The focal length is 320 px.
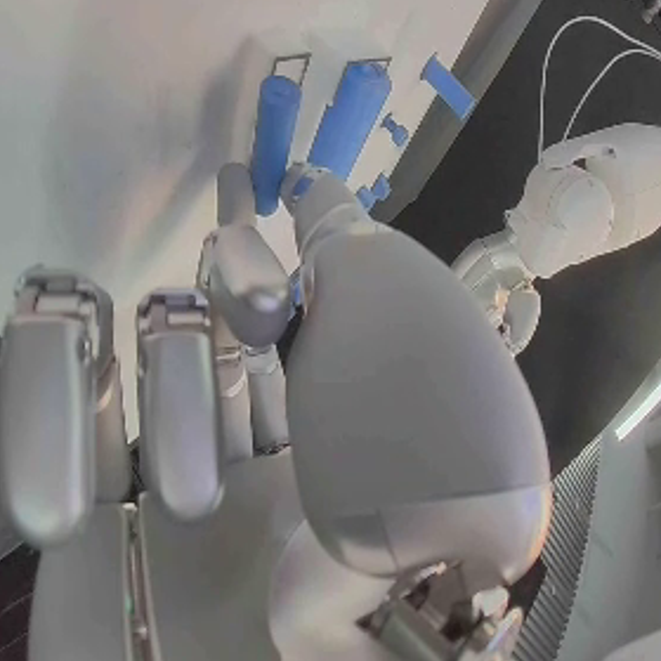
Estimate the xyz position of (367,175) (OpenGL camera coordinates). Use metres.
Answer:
(0.035, 0.112, -0.275)

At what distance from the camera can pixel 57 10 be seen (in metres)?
0.04

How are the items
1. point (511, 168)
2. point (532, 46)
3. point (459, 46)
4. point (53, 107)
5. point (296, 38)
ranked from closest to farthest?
1. point (53, 107)
2. point (296, 38)
3. point (459, 46)
4. point (532, 46)
5. point (511, 168)

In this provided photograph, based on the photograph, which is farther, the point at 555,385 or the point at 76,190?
the point at 555,385

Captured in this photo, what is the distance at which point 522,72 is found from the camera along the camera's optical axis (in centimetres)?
50.2

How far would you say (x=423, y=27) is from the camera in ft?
0.53

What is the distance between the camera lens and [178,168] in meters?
0.10

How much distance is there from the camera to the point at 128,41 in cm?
5.6

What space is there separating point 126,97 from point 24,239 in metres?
0.05

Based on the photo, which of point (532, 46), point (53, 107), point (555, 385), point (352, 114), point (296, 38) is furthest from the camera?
point (555, 385)

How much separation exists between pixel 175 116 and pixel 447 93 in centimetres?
19.0

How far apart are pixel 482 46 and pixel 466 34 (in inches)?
4.48

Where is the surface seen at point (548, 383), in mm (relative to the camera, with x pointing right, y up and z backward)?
(668, -152, -864)

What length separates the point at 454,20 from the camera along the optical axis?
18.7 centimetres

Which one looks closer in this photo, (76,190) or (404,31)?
(76,190)

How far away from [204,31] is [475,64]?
16.46 inches

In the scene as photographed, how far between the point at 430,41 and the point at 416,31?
1.26 inches

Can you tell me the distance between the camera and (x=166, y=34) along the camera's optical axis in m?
0.06

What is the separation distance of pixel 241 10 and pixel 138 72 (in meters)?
0.04

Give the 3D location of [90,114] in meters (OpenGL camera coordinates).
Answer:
(-0.064, 0.044, -0.061)

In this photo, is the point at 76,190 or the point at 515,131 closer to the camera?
the point at 76,190

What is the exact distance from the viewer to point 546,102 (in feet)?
1.66

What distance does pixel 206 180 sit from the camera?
12.1cm
